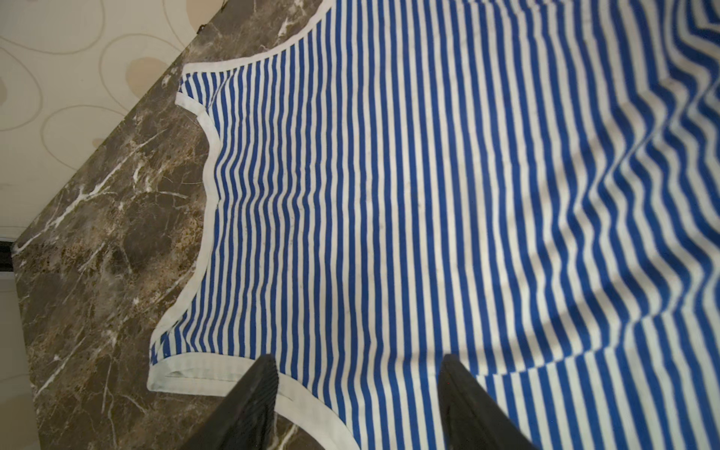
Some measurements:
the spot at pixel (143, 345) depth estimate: 237 millimetres.
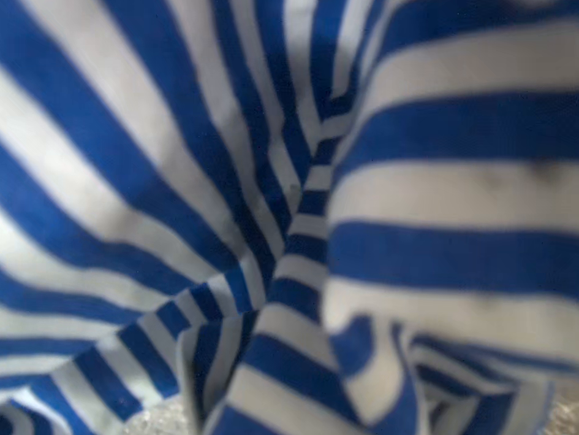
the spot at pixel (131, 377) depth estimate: 98 millimetres.
